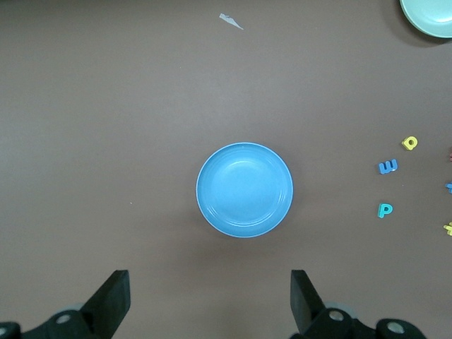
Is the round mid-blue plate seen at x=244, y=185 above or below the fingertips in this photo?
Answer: Above.
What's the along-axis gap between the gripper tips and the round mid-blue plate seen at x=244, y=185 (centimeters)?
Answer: Approx. 41.3 cm.
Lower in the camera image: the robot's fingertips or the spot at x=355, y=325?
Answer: The spot at x=355, y=325.
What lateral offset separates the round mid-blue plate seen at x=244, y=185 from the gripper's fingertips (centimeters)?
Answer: Right 4.3 cm.
